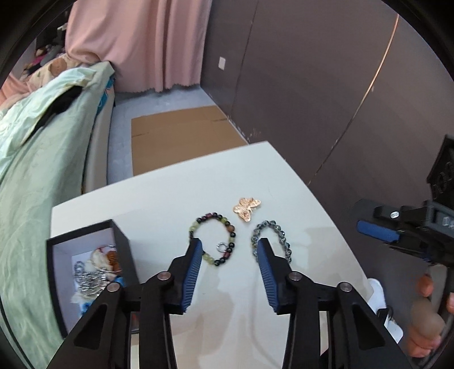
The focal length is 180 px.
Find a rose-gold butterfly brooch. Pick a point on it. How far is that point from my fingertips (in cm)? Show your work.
Where the fingertips would meet: pixel (227, 242), depth ≈ 13.1 cm
Rose-gold butterfly brooch: pixel (246, 209), depth ≈ 24.5 cm
Forward = object depth - fingertip depth = 24.5 - 13.1 = 11.4 cm
Right of the fingertips ≈ 2.6 cm
Down from the fingertips ≈ -1.8 cm
Straight-line distance = sqrt(forward^2 + right^2 + down^2) = sqrt(11.4^2 + 2.6^2 + (-1.8)^2) = 11.8 cm
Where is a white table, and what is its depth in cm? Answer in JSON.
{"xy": [170, 199], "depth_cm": 23.8}
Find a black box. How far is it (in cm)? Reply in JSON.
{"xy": [125, 249], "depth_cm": 16.3}
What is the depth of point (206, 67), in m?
1.20
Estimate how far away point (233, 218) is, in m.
0.24
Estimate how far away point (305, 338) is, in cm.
3.9
